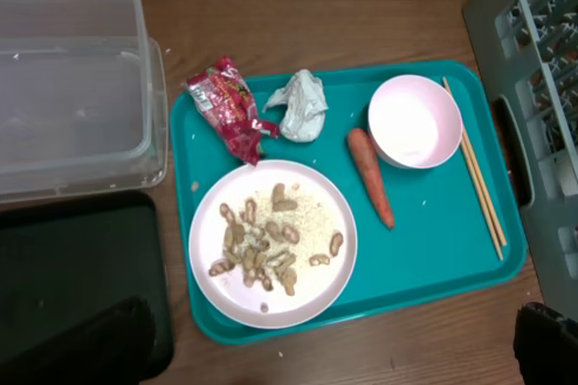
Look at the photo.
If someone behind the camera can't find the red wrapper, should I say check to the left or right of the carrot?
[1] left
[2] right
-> [1] left
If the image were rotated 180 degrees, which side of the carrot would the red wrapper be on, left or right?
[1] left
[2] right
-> [2] right
